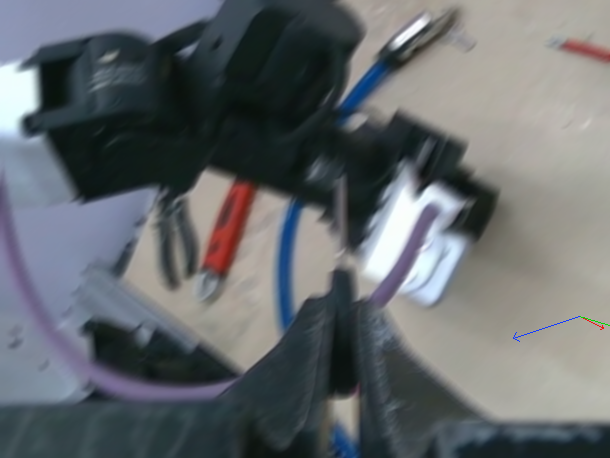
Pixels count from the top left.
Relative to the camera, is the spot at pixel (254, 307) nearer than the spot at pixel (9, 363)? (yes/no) No.
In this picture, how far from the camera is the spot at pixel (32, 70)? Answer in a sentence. The spot at pixel (32, 70) sits about 31.7 cm away.
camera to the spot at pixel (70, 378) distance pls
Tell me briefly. Roughly 50.4 cm from the viewpoint.
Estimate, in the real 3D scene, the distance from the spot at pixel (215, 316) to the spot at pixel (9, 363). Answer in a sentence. It's about 22.6 cm.
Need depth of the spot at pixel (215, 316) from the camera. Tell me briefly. Somewhere near 66.2 cm.
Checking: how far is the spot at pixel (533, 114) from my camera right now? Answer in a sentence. Its depth is about 47.3 cm.
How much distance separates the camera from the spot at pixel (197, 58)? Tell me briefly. Looks like 33.7 cm.
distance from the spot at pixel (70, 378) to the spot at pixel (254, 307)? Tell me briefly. Around 18.6 cm, point to point.
